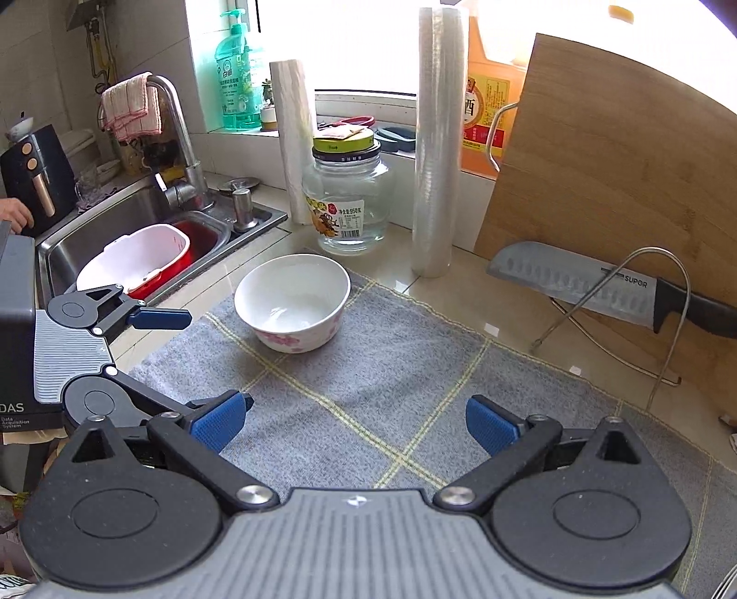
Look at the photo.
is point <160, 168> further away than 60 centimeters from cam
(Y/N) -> Y
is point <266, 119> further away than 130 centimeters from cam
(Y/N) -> N
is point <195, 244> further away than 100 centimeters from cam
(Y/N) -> N
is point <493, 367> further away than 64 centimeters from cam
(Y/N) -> N
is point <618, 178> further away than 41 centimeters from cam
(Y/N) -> N
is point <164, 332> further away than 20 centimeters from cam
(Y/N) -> Y
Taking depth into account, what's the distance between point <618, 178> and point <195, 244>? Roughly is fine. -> 57 centimeters
